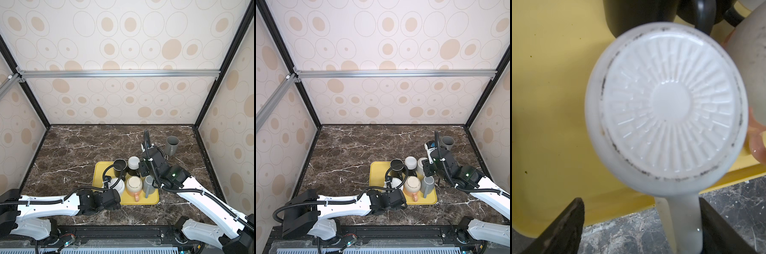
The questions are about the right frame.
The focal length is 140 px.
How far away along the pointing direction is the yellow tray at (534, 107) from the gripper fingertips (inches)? about 3.2 inches
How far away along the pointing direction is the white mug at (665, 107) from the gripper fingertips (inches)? about 0.3 inches
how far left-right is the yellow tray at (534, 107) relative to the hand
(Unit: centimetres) 10.6 centimetres left
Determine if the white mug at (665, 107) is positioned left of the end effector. nope
